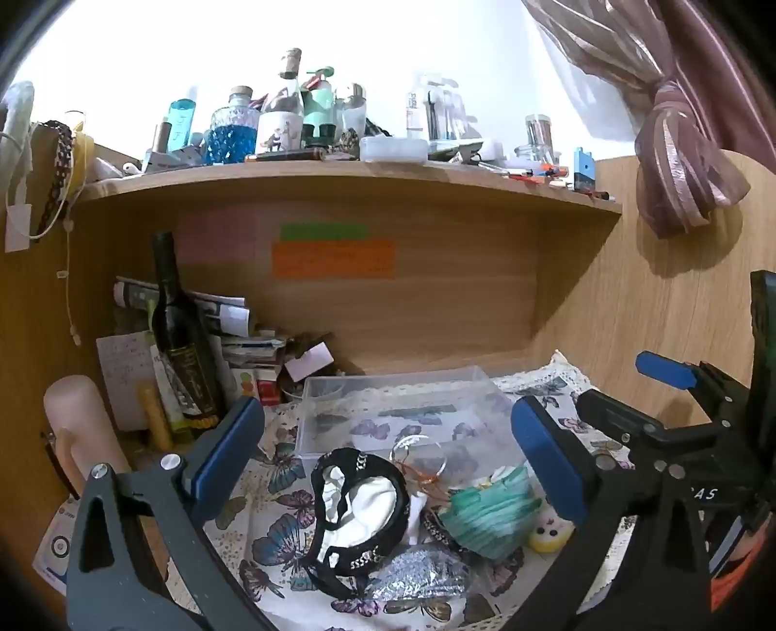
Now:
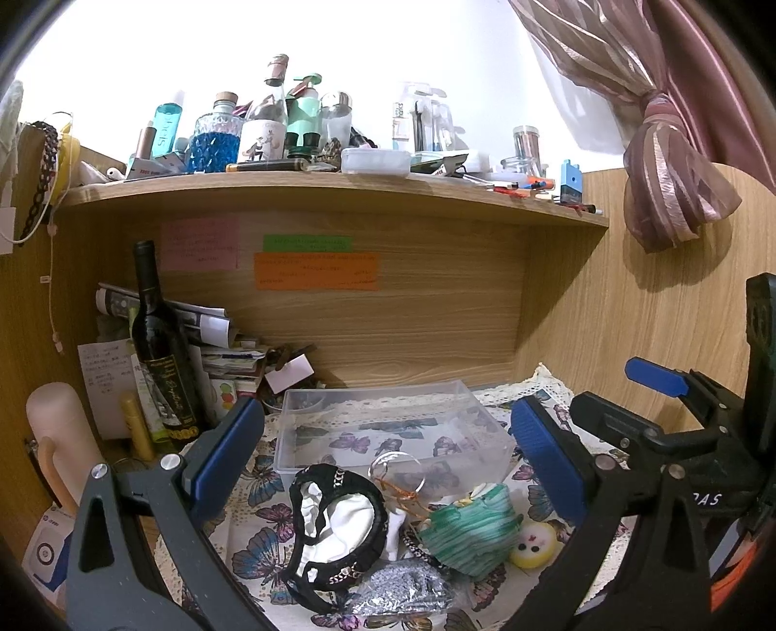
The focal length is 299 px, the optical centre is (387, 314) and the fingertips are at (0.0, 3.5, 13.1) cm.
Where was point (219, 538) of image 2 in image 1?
[240, 525]
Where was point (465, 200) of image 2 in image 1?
[481, 187]
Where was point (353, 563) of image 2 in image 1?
[374, 547]
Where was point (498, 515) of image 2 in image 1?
[518, 497]
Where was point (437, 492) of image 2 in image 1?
[456, 477]
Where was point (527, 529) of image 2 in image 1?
[545, 512]
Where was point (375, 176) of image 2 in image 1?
[393, 164]
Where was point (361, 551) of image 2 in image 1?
[382, 534]
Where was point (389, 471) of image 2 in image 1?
[410, 455]
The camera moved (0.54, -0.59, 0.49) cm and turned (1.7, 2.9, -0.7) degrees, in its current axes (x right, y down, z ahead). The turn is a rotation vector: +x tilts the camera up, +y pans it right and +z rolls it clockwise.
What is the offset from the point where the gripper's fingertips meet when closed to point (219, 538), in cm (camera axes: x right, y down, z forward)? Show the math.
In image 1: (240, 525)
Lens distortion: too large to triangulate
Depth ≈ 19.4 cm
Right of the camera ≈ -16.4 cm
Down from the camera ≈ 21.9 cm
From the fingertips = (right, down, depth) − fingertips = (-16.4, 21.9, 19.4) − (0.0, 3.5, 13.1) = (-16.4, 18.4, 6.3) cm
Would closing now pinch that exact spot? no
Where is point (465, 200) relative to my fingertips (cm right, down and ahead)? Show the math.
In image 1: (481, 187)
Lens distortion: too large to triangulate
Depth ≈ 28.9 cm
Right of the camera ≈ 8.1 cm
Down from the camera ≈ -11.9 cm
From the fingertips = (right, down, depth) − fingertips = (8.1, -11.9, 28.9) − (0.0, 3.5, 13.1) = (8.1, -15.4, 15.8) cm
Would closing now pinch that exact spot? no
